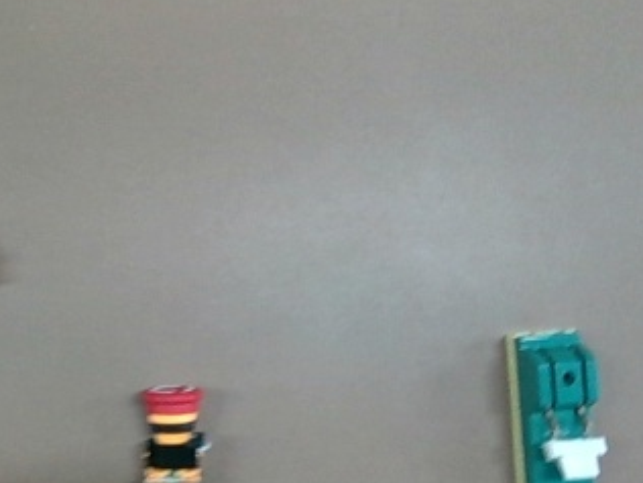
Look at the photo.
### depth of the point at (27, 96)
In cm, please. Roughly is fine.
Depth: 51 cm.

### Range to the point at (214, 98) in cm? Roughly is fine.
53 cm, roughly.

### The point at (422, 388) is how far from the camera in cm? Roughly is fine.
53 cm, roughly.

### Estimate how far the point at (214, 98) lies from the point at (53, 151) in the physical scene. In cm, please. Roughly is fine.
Close to 11 cm.

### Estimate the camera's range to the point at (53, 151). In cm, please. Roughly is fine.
Somewhere near 51 cm.

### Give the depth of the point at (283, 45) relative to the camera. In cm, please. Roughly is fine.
It's about 54 cm away.

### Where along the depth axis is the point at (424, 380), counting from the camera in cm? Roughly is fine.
Somewhere near 54 cm.

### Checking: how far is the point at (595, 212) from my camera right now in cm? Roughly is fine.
57 cm or so.

